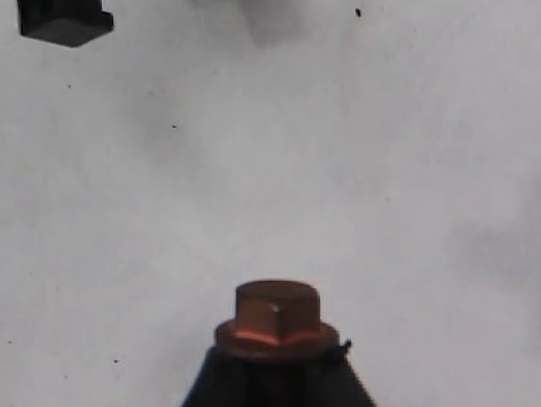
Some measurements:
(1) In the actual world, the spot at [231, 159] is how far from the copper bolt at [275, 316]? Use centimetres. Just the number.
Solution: 21.1
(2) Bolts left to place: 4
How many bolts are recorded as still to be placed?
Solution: 4 bolts
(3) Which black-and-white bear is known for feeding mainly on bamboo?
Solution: The giant panda
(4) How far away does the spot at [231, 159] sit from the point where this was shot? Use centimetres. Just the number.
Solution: 30.9
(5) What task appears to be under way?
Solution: A gripper appears to be handling a hex bolt.
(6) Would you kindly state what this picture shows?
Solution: The picture shows a reddish-brown flanged hex bolt at the end of a dark gripper, against a speckled pale surface with part of a black object in the upper left corner.
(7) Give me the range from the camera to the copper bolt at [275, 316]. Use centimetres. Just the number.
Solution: 10.2
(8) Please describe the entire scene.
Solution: A copper-coloured hexagonal bolt with a flanged head sits at the bottom centre, with dark parts of what appears to be a gripper around it. Behind it is a pale grey-white surface with scattered dark specks and faint shadows. Part of a black, angular object is visible in the upper left corner.
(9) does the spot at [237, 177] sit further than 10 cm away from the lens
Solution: yes
